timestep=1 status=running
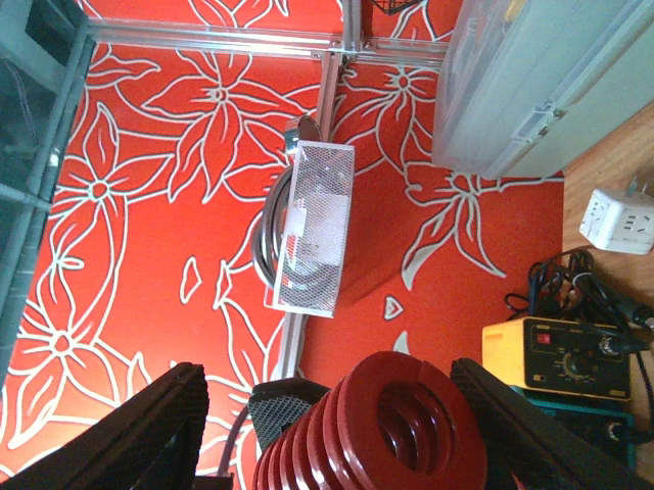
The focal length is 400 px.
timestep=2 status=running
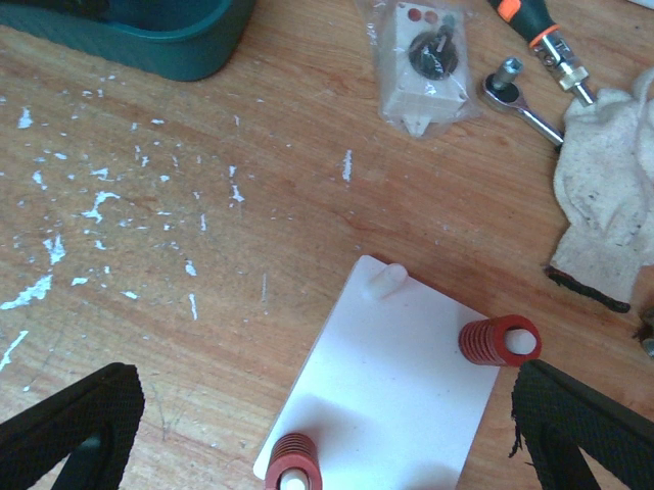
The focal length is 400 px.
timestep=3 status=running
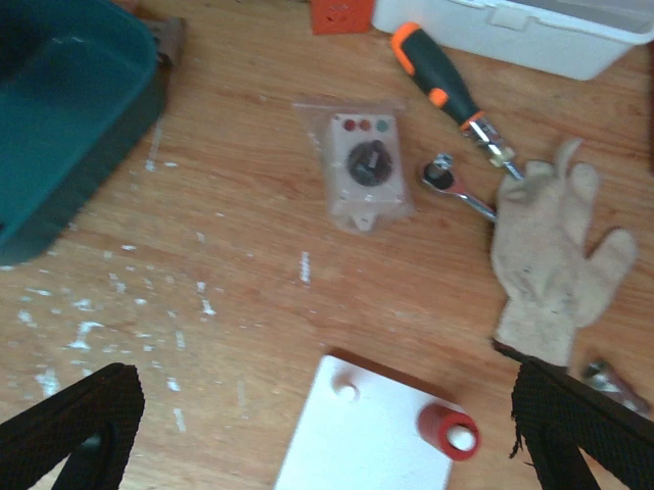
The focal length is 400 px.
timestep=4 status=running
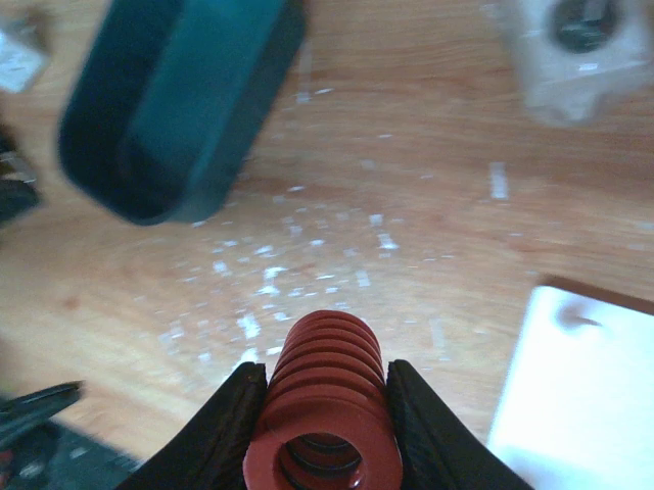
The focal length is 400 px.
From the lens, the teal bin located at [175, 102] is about 37.8 cm away.
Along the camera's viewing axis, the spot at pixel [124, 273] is 38.1 cm out.
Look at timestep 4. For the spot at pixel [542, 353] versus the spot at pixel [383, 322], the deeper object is the spot at pixel [383, 322].
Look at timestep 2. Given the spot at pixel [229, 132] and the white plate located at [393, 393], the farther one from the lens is the spot at pixel [229, 132].
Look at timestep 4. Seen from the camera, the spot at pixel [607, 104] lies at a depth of 26.2 cm.
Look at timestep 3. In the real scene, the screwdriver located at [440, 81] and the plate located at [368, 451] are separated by 32.9 cm, point to point.
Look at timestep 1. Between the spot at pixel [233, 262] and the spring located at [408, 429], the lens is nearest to the spring located at [408, 429].
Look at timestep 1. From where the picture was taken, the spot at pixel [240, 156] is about 75.8 cm away.
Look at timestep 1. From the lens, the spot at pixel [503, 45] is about 40.7 cm away.
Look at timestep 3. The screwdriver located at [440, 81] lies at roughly 37.5 cm from the camera.
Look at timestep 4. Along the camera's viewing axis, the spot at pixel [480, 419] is 26.7 cm out.
